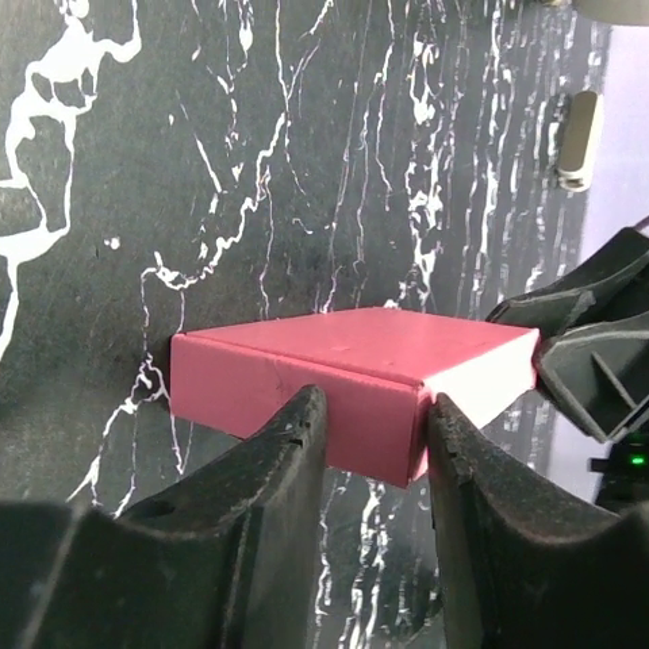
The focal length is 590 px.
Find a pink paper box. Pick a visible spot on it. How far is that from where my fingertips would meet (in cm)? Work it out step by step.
Where the fingertips would meet: at (373, 399), depth ≈ 14.9 cm
Pink paper box: at (375, 381), depth ≈ 14.0 cm
Forward = object depth - fingertip depth = 14.0 - 14.9 = -0.9 cm
Right of the fingertips ≈ 0.1 cm
Down from the fingertips ≈ -0.5 cm
Distance = √(forward² + right² + down²) = √((-0.9)² + 0.1² + (-0.5)²) = 1.0 cm
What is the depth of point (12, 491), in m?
0.135
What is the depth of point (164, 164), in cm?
16.3
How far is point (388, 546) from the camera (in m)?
0.334
